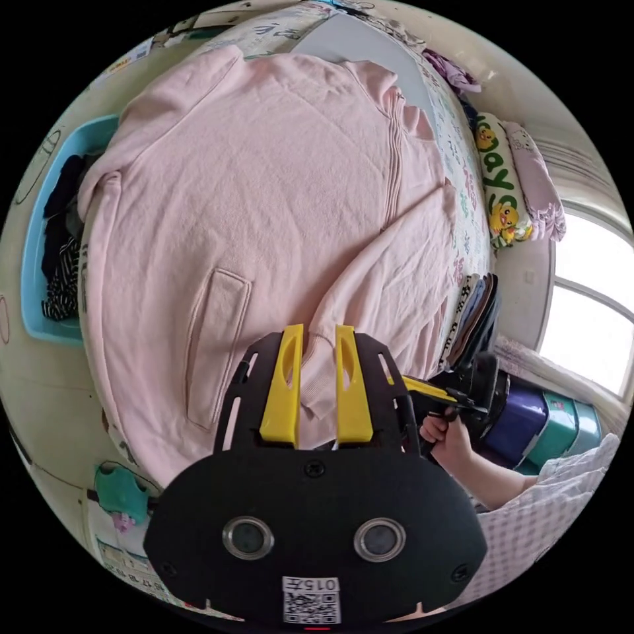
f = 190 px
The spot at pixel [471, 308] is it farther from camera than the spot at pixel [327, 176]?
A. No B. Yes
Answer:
B.
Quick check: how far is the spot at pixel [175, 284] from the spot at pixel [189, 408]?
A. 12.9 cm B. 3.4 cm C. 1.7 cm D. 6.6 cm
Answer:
A.
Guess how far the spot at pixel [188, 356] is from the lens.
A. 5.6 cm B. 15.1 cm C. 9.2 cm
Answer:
B.
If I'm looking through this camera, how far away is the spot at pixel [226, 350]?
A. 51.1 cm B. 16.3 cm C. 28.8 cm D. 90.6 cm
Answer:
B.
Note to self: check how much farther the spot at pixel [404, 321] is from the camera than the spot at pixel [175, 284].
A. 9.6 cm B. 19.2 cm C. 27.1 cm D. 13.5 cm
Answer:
B.
